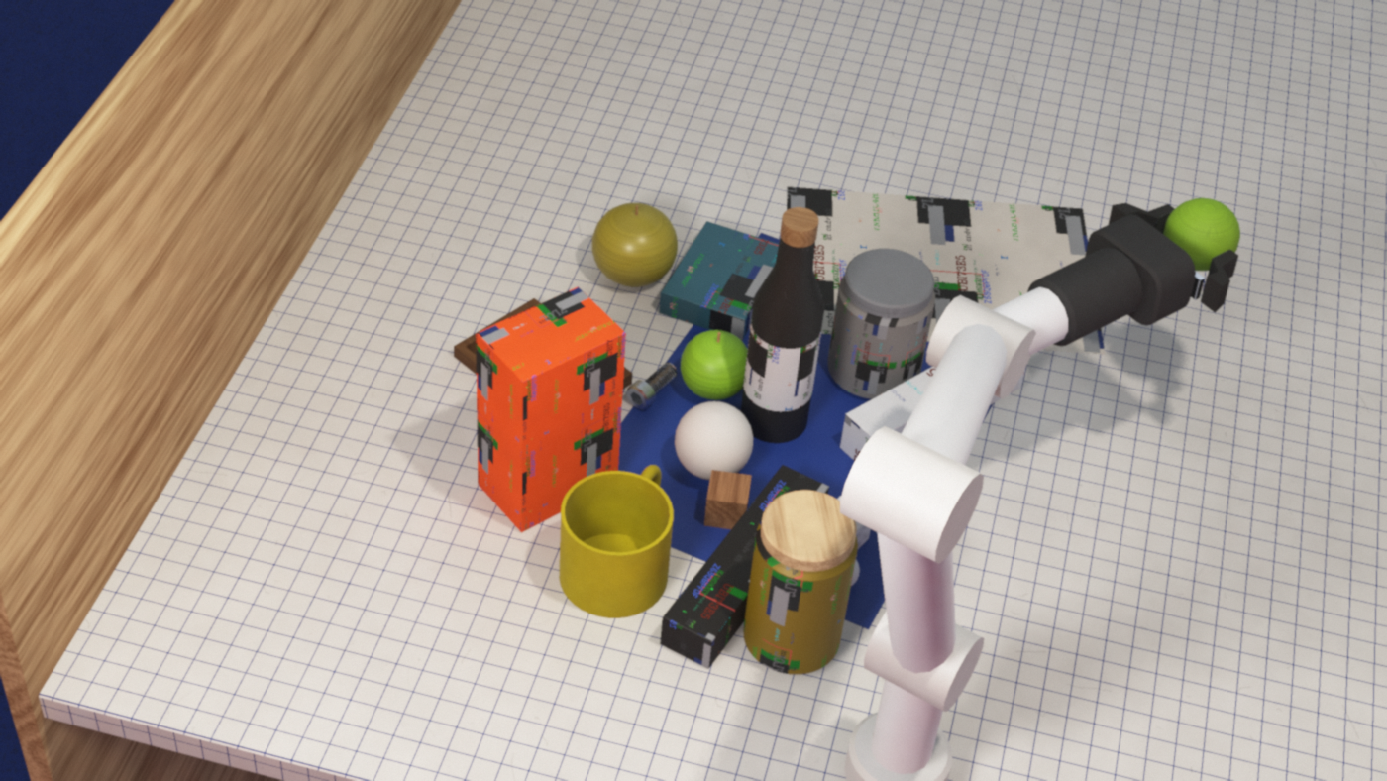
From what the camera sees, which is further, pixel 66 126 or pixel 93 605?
pixel 66 126

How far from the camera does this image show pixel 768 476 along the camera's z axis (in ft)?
5.780

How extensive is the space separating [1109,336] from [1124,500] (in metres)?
0.207

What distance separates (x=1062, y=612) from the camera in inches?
66.01

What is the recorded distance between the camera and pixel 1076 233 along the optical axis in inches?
79.47

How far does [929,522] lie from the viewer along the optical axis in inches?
46.38

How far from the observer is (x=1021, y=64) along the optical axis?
2214 mm

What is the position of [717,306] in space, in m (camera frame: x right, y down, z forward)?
(0.022, -0.076, 1.869)

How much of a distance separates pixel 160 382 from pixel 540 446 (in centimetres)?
31.1

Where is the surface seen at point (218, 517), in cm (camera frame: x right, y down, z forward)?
(-39.2, 10.5, 168.9)

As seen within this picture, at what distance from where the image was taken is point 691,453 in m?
1.716

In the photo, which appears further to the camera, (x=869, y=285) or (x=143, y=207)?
(x=869, y=285)

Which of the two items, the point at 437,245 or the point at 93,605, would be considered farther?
the point at 437,245

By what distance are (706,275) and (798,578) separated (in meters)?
0.453

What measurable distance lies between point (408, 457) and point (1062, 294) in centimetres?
56.9

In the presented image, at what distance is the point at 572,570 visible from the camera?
1.622 m

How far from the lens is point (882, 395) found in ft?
5.833
